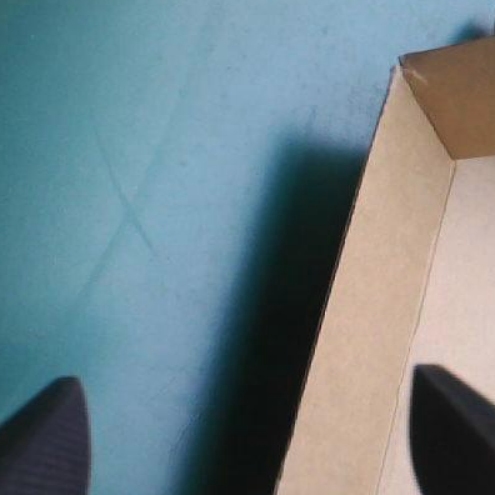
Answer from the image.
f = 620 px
1. how far is the box at (493, 265) off the gripper centerline, left or right (millimetres)?
145 mm to the right, more or less.
2. What's the approach-axis offset to the box at (493, 265) from the fingertips (millimetres)?
Still 231 mm.
